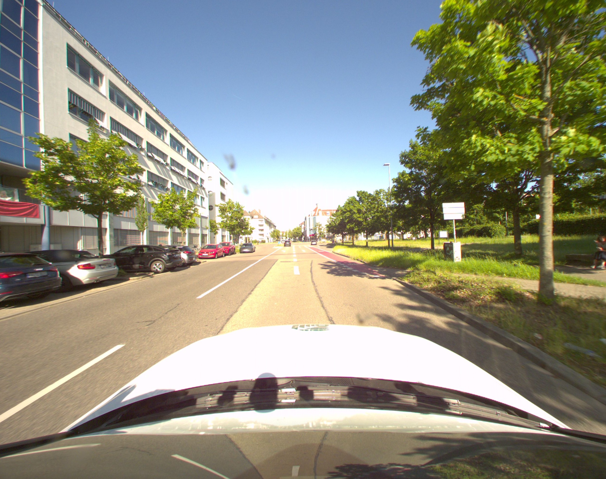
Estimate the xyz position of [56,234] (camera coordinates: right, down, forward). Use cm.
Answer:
(-1969, -25, 1781)

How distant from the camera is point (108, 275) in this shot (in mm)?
8627

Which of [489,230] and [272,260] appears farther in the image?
[489,230]

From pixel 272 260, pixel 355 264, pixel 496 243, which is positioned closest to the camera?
pixel 355 264

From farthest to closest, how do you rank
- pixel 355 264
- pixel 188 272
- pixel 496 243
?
pixel 496 243 → pixel 355 264 → pixel 188 272

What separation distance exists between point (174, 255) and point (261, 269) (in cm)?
496

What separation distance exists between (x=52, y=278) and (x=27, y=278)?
52 centimetres

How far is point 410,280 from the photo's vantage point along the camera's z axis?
24.3ft

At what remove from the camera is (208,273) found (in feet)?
37.7

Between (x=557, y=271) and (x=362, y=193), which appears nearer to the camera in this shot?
(x=557, y=271)

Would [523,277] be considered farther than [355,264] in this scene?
No

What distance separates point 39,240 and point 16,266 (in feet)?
55.7

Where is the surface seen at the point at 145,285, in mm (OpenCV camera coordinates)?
(-6098, 1762, 8536)

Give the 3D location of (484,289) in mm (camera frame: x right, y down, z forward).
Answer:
(4014, 1155, 5127)

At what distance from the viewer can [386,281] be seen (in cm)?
825

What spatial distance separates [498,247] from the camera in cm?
1771

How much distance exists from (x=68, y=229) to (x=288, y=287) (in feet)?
71.0

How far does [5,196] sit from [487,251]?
30826 mm

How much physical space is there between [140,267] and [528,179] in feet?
65.9

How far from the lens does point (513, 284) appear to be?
5.63 m

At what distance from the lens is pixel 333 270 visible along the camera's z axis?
451 inches

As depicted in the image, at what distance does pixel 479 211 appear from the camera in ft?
56.4

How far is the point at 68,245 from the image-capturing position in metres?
18.3
